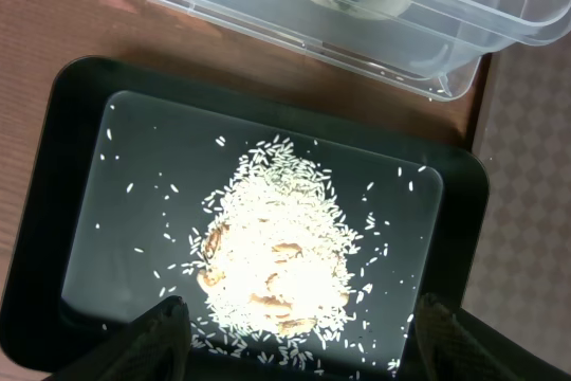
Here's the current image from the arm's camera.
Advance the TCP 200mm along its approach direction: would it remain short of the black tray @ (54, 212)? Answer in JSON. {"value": false}
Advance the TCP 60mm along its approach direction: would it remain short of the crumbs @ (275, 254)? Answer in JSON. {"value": true}
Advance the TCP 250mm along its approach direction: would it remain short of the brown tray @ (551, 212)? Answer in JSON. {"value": false}
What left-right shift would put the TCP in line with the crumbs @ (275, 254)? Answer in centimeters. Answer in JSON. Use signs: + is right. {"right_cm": -1.6}
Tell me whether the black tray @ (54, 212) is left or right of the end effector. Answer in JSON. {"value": "left"}
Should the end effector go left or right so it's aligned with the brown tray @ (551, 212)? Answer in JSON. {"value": "right"}
